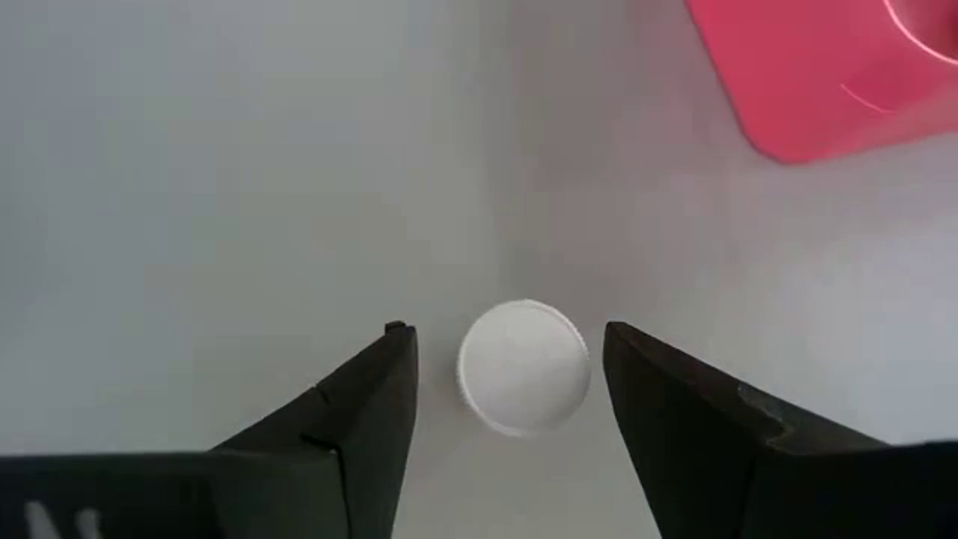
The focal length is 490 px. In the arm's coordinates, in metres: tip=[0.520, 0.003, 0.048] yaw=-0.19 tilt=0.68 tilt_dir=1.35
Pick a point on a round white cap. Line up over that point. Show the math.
Round white cap: pixel (523, 367)
Going straight down, the gripper lands at: (524, 347)
Error right in the image: about -0.001 m
Error up in the image: about -0.005 m
Image right, in the arm's axes = (cos(yaw), sin(yaw)) = (cos(-0.19), sin(-0.19)) = (0.982, -0.189)
Image up, in the arm's axes = (-sin(yaw), cos(yaw)) = (0.189, 0.982)
Move = error right * image right + error up * image up = -0.001 * (0.982, -0.189) + (-0.005) * (0.189, 0.982) = (-0.002, -0.005) m
Target = tip + move = (0.520, 0.003) + (-0.002, -0.005) = (0.518, -0.002) m
Length of the move = sqrt((-0.002)^2 + (-0.005)^2) = 0.005 m
Lined up already (within 0.02 m)? 0.005 < 0.02, so yes
